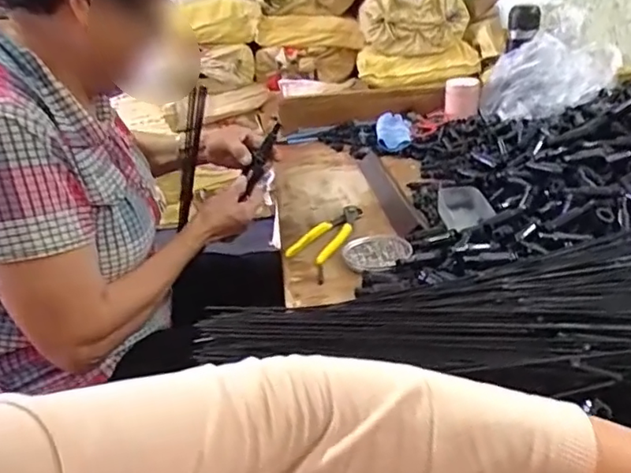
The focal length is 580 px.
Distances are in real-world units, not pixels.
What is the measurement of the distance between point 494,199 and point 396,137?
340 millimetres

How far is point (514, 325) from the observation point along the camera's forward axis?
515 millimetres

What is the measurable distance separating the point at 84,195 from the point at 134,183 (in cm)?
13.4

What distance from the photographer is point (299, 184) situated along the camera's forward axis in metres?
1.03

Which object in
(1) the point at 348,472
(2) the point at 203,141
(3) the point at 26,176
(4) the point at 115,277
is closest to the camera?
(1) the point at 348,472

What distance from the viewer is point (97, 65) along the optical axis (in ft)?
2.52

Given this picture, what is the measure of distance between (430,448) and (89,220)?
54.6cm

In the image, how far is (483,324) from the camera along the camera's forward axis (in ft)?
1.72

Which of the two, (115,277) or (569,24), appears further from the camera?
(569,24)

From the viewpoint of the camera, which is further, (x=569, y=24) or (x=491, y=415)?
(x=569, y=24)

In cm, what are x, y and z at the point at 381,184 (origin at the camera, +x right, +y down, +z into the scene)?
(11.6, -9.1, 102.0)

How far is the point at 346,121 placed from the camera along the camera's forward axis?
1240 mm

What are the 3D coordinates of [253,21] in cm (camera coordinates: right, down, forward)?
(-23.9, -83.1, 225.9)

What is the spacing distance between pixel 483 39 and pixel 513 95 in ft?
3.65

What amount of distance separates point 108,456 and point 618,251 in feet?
1.84

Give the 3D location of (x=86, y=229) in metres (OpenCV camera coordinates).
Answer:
(-0.273, -0.009, 0.701)

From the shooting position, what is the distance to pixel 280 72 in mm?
2304

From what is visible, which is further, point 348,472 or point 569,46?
point 569,46

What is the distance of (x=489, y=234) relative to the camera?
0.72 metres

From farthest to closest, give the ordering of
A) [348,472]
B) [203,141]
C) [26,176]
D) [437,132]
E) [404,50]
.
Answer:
[404,50], [437,132], [203,141], [26,176], [348,472]

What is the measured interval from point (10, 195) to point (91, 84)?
0.25 m

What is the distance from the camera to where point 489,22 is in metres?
2.06

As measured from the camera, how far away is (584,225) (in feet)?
2.32
